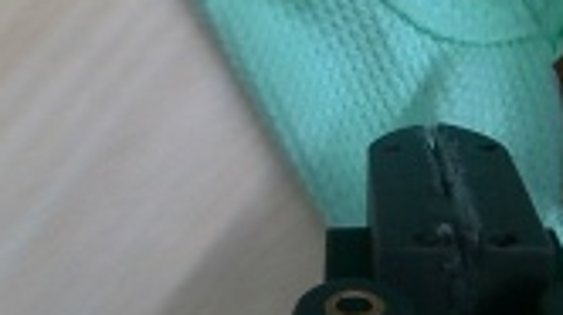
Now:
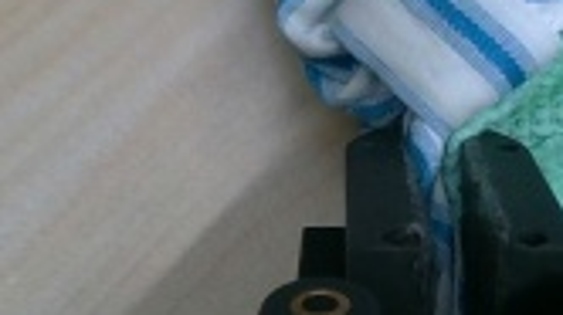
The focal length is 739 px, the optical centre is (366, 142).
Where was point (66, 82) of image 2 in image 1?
out of view
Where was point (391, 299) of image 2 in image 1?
on the gripper
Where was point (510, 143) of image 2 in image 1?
on the gripper
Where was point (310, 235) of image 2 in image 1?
on the gripper
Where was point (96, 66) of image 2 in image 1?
out of view
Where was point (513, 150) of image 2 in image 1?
on the gripper
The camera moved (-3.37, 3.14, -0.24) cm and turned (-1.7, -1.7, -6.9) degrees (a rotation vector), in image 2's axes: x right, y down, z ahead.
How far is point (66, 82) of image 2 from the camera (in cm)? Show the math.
Same point in image 1: out of view, so can't triangulate
Estimated depth ≈ 12.0 cm
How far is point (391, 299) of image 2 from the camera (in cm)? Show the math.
Same point in image 1: it moves with the camera, so can't triangulate
Estimated depth ≈ 7.8 cm
